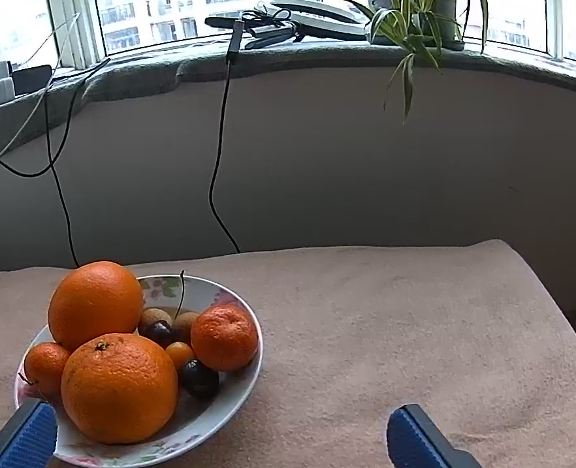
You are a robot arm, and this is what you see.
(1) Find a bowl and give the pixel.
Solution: (236, 395)
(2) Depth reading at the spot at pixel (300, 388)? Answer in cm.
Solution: 25.4cm
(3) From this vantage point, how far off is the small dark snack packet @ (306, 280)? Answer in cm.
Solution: no small dark snack packet in view
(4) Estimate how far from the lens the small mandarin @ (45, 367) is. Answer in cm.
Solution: 21.1cm
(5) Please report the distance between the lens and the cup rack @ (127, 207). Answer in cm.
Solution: no cup rack visible
